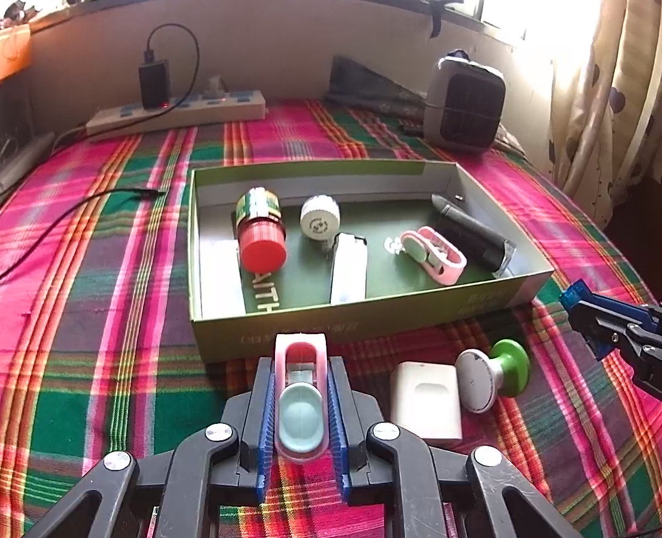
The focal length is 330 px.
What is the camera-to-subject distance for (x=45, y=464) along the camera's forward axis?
0.10 metres

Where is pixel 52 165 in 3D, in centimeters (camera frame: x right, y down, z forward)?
(-34.2, -13.6, 29.4)

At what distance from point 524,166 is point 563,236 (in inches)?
8.05

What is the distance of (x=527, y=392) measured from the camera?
171 millimetres

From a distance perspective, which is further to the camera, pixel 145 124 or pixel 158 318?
pixel 145 124

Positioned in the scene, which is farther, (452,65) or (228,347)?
(452,65)

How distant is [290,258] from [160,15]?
0.46m

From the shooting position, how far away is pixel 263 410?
0.277ft

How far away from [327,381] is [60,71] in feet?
1.99

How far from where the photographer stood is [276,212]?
0.21 m

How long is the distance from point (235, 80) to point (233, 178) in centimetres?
33.0

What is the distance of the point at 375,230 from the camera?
0.26 m

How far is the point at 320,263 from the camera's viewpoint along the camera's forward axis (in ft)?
0.72

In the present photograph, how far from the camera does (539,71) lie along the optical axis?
0.55 meters

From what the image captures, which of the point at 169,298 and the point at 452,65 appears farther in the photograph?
the point at 452,65

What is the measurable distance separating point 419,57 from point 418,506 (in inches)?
24.95

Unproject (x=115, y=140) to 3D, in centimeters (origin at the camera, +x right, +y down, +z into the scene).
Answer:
(-27.7, -17.3, 34.8)

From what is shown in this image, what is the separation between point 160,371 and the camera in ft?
0.49

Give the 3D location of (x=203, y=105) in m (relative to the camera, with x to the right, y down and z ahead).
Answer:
(-0.166, -0.222, 0.386)

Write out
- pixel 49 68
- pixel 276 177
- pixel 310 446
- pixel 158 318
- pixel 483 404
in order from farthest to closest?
pixel 49 68 > pixel 276 177 > pixel 158 318 > pixel 483 404 > pixel 310 446

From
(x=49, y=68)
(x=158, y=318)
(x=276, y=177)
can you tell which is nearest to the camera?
(x=158, y=318)

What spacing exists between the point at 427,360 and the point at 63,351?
21.3cm

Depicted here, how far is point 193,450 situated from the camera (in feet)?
0.21
